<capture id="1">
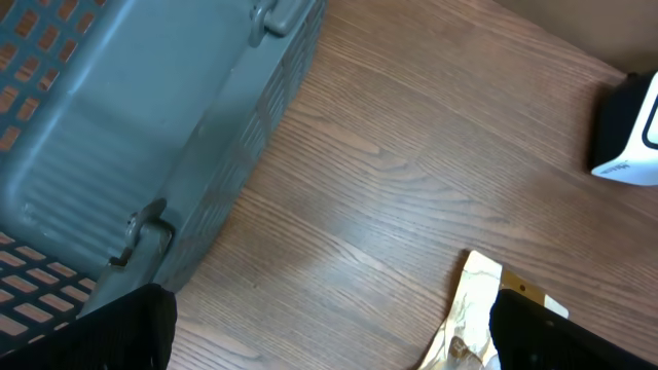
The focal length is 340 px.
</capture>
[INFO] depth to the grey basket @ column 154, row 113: 398 mm
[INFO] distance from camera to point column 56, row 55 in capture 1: 358 mm
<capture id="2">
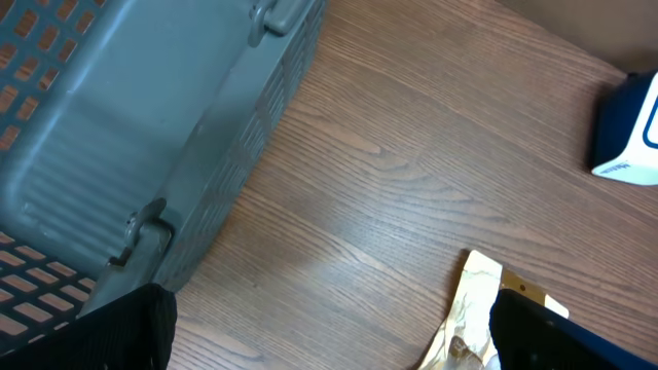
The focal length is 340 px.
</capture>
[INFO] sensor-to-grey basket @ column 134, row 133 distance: 388 mm
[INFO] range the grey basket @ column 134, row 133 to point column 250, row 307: 243 mm
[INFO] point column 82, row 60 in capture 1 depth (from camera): 389 mm
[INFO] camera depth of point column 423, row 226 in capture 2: 414 mm
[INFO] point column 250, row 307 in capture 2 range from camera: 393 mm
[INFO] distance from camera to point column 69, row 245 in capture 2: 364 mm
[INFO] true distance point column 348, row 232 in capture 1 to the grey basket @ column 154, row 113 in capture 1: 274 mm
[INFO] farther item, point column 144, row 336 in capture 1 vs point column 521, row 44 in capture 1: point column 521, row 44 in capture 1
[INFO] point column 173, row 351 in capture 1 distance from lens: 383 mm
